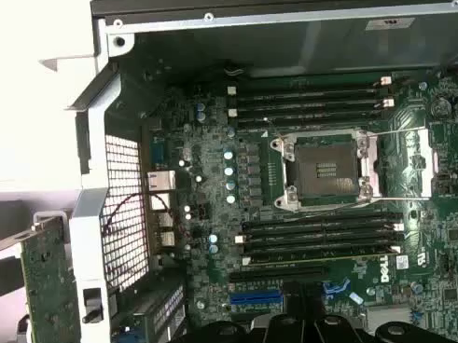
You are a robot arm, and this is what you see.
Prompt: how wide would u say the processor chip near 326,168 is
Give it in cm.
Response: roughly 5.9cm

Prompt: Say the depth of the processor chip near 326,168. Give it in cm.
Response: Depth: 35.1cm.

